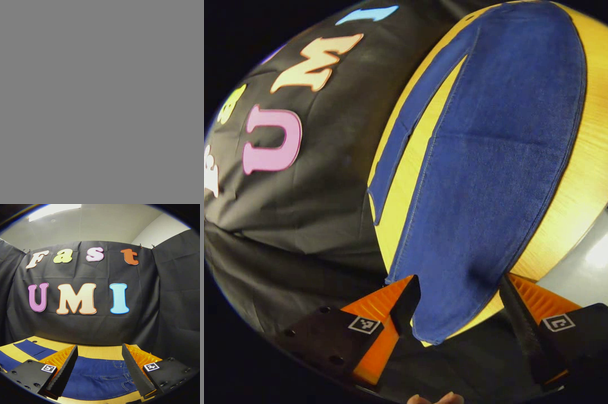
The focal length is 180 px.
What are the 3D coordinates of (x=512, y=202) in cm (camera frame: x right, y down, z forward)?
(8.6, 0.0, 12.8)

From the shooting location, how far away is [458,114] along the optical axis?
0.218m

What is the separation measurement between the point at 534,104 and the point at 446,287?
246 millimetres

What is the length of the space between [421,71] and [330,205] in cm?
73.7

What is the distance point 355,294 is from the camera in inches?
25.90

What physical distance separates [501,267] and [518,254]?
0.022 m

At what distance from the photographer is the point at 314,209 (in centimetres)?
79.5

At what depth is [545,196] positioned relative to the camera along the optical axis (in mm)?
101

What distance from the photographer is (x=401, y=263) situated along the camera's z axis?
12.86 inches

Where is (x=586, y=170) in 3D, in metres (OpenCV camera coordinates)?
(0.113, -0.025, 0.071)

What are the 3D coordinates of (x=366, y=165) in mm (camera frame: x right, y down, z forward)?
(-186, -184, 803)

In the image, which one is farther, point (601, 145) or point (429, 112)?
point (429, 112)

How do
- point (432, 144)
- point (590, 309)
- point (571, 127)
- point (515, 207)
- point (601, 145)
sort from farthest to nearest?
point (432, 144), point (515, 207), point (571, 127), point (601, 145), point (590, 309)

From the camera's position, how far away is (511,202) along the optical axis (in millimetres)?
129

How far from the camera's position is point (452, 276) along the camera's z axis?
7.32 inches

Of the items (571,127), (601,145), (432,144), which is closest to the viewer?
(601,145)

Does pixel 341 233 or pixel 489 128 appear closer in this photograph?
pixel 489 128

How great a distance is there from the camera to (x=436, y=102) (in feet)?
0.968

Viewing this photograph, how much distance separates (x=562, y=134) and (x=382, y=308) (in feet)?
0.602

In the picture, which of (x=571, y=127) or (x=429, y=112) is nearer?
(x=571, y=127)

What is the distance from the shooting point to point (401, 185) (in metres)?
0.380

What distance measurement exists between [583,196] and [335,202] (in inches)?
34.99

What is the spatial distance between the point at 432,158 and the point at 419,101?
21.0 cm
